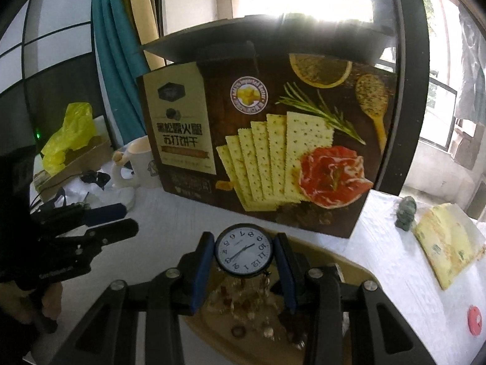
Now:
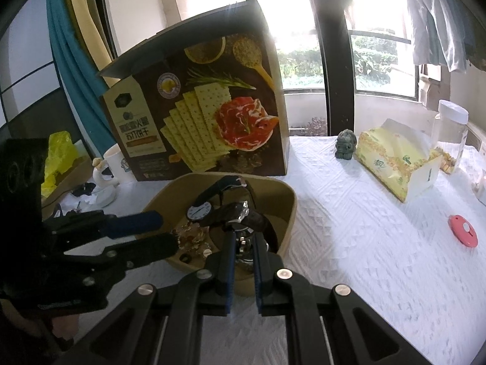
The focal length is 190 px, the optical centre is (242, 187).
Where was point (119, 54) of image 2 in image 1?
[167, 31]
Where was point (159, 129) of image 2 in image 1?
[215, 146]
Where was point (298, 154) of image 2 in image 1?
hidden
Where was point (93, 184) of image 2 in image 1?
[107, 176]
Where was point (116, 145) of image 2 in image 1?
[145, 138]
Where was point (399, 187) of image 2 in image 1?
[447, 278]
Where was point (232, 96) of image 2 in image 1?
[333, 142]
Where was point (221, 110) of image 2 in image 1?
[313, 153]
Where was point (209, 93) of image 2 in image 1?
[305, 126]
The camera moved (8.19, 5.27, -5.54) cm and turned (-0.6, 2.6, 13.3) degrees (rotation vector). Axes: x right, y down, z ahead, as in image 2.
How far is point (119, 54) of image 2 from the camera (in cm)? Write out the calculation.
Match in image 1: (167, 31)
Lens distortion: too large to triangulate
Depth ~ 54.6 cm
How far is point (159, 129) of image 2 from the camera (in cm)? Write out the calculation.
Match in image 1: (215, 146)
Lens distortion: too large to triangulate
Depth ~ 28.2 cm
